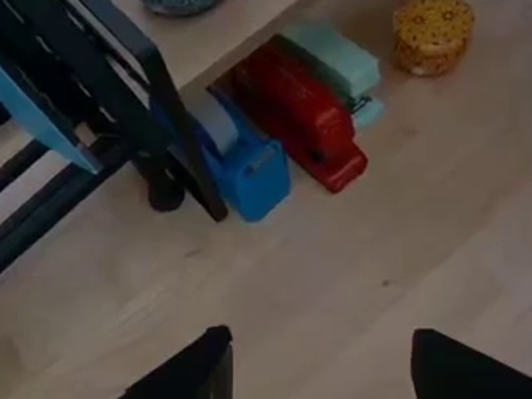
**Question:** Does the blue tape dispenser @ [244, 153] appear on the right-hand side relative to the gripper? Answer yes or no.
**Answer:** No

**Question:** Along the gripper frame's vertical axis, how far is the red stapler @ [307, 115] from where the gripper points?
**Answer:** Up 2.9cm

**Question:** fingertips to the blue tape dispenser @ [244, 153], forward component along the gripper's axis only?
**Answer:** About 26.7cm

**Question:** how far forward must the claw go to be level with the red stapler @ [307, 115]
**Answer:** About 27.6cm

